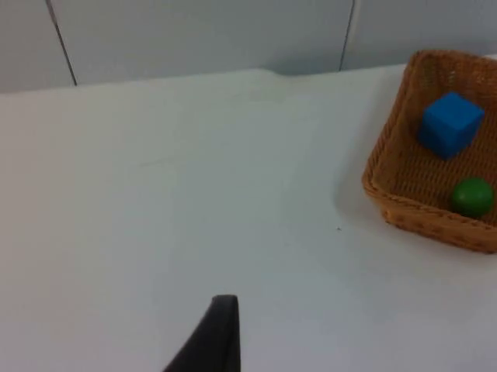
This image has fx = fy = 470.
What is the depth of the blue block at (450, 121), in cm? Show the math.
Physical size ≈ 7.1 cm
Edge pixels: (433, 151), (464, 99)
Size in the image = √((464 − 433)² + (151 − 99)²) = 61 px
Distance = focal length × physical size / size in the image = 470 × 7.1 / 61 = 54.7 cm
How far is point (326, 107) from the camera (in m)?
0.678
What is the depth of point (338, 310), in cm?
47.9
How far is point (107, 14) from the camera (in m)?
0.626
